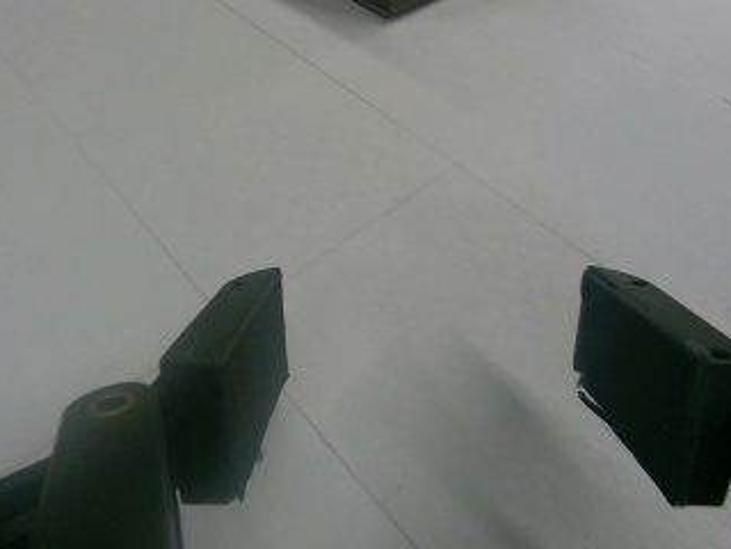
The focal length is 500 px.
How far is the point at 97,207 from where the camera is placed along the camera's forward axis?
16.2cm

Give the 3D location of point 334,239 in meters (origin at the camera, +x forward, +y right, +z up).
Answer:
(0.153, -0.009, 0.011)

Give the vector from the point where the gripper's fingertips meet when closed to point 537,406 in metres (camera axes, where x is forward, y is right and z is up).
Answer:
(0.010, 0.029, -0.026)

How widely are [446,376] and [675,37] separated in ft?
0.646

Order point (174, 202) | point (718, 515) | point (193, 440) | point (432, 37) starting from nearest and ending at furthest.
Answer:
point (193, 440)
point (718, 515)
point (174, 202)
point (432, 37)

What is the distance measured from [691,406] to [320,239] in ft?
0.357

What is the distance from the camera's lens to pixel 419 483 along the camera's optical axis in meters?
0.112

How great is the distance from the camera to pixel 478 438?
11.8 centimetres

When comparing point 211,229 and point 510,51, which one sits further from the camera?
point 510,51

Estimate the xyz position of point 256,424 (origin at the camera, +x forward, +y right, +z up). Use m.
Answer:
(0.081, -0.017, -0.024)

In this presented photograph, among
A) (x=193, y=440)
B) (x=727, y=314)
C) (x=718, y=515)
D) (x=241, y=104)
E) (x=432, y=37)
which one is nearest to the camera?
(x=193, y=440)

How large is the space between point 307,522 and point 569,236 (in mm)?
110

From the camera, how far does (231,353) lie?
70 mm

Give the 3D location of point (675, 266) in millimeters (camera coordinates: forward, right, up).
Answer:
(146, 94, 2)

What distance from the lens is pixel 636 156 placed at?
0.172m

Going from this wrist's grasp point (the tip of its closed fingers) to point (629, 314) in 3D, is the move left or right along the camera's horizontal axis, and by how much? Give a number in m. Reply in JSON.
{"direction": "right", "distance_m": 0.029}

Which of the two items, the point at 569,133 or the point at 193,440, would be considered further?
the point at 569,133

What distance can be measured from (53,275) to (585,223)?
162 millimetres

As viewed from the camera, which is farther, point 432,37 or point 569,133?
point 432,37

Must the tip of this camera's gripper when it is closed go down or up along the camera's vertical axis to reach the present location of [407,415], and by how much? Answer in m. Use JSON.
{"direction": "down", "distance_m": 0.028}

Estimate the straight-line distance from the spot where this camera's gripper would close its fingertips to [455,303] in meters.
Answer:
0.030

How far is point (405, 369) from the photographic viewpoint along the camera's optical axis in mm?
129

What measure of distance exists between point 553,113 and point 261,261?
0.123 meters

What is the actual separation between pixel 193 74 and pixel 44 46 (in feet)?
0.226

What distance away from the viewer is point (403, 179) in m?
0.167

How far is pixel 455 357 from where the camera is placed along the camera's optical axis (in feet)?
0.426

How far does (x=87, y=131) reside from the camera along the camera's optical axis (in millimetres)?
183
